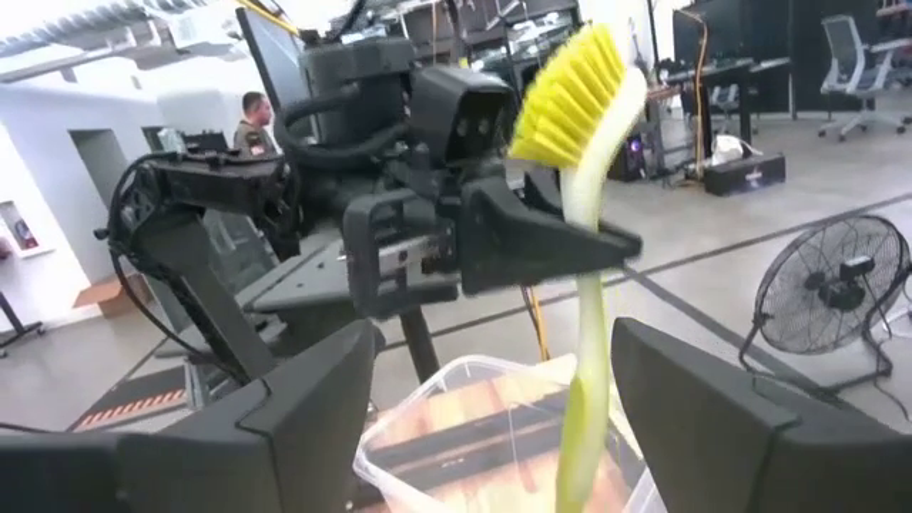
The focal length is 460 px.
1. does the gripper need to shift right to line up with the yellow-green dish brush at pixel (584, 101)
Yes
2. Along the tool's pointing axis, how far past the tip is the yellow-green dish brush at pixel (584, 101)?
About 121 mm
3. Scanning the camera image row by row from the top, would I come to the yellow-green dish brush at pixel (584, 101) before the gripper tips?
Yes
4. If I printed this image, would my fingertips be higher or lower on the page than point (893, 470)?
Higher
